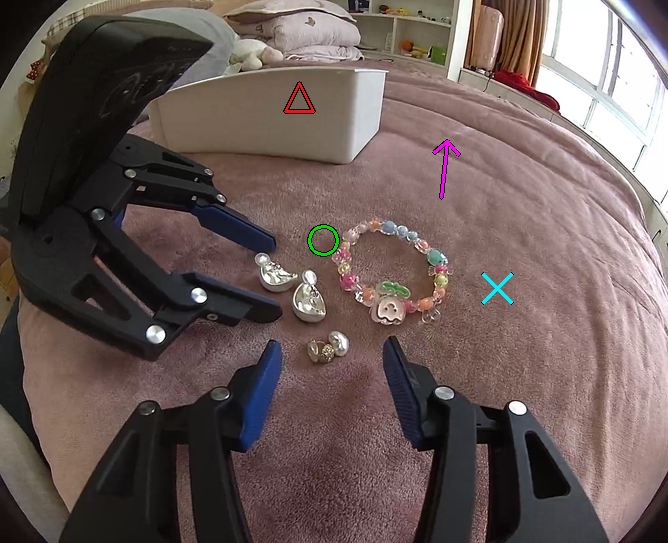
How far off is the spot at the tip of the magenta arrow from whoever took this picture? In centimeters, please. The depth is 31.1 cm.
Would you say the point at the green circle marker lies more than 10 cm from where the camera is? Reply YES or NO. YES
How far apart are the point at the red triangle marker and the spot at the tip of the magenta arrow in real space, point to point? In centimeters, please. ~23.3 cm
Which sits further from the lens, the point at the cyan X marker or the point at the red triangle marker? Farther: the point at the red triangle marker
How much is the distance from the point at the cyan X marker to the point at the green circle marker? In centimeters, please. Close to 12.7 cm.
